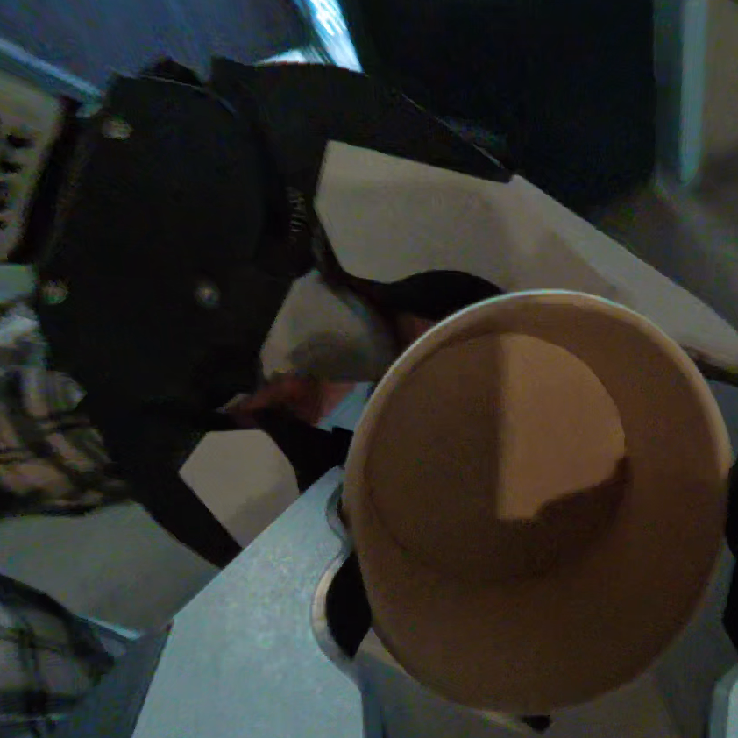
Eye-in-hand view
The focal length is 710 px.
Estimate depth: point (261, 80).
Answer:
6.8in.
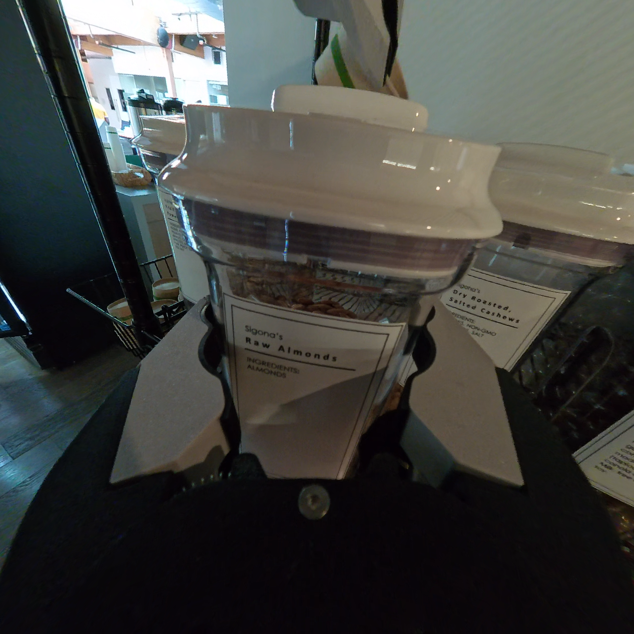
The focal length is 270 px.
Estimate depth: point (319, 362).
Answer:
3.8in.
